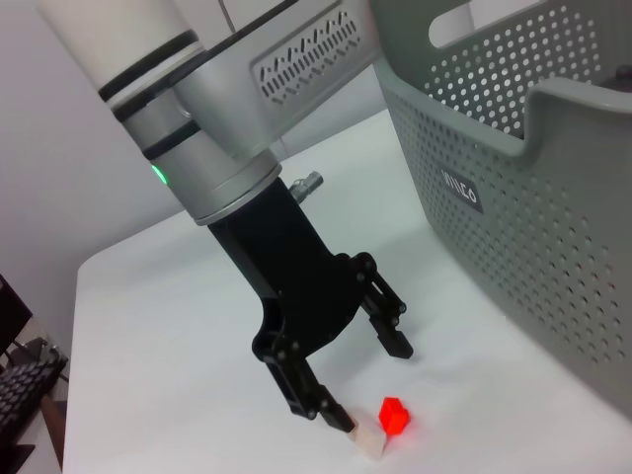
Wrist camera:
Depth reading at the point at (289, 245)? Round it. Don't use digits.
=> Thirty-two centimetres
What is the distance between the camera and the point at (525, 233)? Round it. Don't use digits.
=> Thirty-one centimetres
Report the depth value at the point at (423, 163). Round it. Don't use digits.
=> Forty-four centimetres
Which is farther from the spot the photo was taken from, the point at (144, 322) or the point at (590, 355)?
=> The point at (144, 322)
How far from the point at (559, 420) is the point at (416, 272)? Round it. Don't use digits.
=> Eighteen centimetres
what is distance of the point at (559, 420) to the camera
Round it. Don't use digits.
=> Thirty-three centimetres
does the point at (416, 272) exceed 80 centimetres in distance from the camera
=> No
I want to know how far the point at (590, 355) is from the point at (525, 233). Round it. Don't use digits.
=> Seven centimetres
